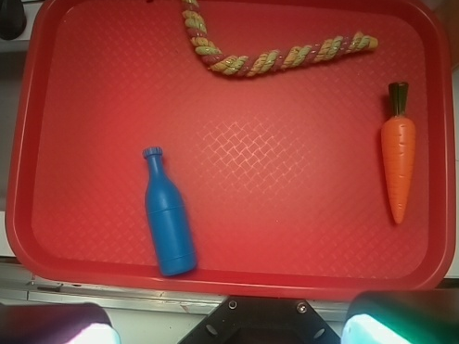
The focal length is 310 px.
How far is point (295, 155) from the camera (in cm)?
29.8
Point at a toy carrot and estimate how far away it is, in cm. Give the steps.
Location: (398, 161)
Edges: (398, 82), (398, 223)
Apparent size = 223 - 82 = 141 px
Real size ≈ 13.5 cm
Distance from the camera = focal length · real size / apparent size = 310 · 13.5 / 141 = 29.7 cm
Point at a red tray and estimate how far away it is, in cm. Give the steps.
Location: (312, 212)
Edges: (17, 125), (453, 146)
Apparent size = √((453 - 17)² + (146 - 125)²) = 437 px
Real size ≈ 42.3 cm
Distance from the camera = focal length · real size / apparent size = 310 · 42.3 / 437 = 30.0 cm
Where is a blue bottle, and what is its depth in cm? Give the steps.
Location: (169, 221)
Edges: (151, 147), (180, 273)
Apparent size = √((180 - 151)² + (273 - 147)²) = 129 px
Real size ≈ 12.1 cm
Distance from the camera = focal length · real size / apparent size = 310 · 12.1 / 129 = 29.1 cm
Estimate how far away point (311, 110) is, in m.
0.301
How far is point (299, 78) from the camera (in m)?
0.303
